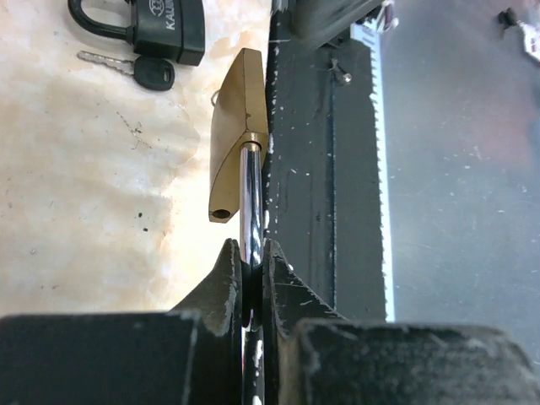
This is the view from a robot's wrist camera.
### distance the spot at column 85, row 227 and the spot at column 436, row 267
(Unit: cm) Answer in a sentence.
The real-world distance between the spot at column 85, row 227 and the spot at column 436, row 267 is approximately 30.5 cm.

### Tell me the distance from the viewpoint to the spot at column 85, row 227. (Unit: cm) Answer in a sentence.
From the viewpoint of this photo, the spot at column 85, row 227 is 20.9 cm away.

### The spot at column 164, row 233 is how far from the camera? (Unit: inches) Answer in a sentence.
Measured from the camera, the spot at column 164, row 233 is 9.1 in away.

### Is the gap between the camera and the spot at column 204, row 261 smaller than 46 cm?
yes

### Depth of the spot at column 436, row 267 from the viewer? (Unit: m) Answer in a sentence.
The distance between the lens and the spot at column 436, row 267 is 0.350 m.

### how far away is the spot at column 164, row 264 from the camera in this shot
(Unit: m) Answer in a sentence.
The spot at column 164, row 264 is at a depth of 0.227 m.

